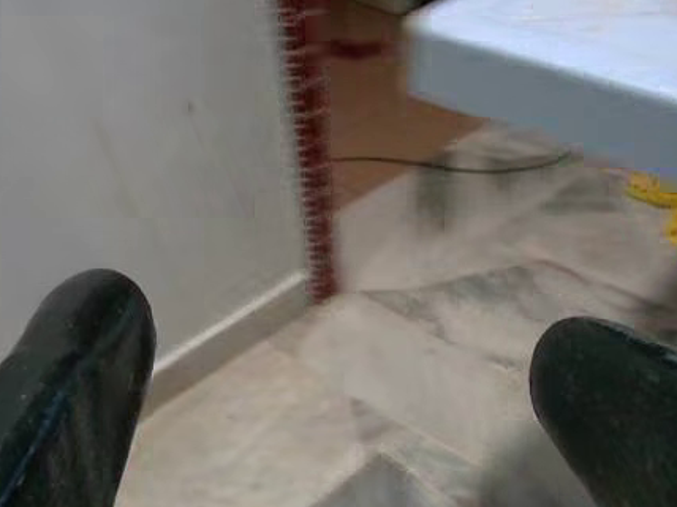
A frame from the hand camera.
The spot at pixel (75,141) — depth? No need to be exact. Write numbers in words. seven hundred eighty-five millimetres
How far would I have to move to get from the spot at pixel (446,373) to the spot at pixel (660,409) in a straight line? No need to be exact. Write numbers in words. one thousand nineteen millimetres
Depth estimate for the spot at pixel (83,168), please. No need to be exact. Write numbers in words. eight hundred three millimetres
